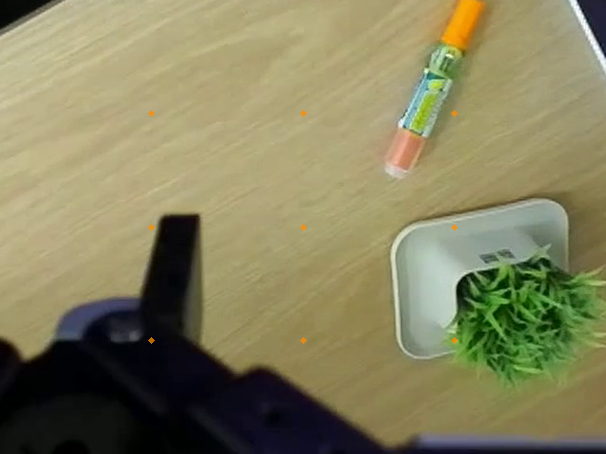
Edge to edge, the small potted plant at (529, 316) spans ten centimetres.
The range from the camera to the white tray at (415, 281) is sixty-five centimetres.
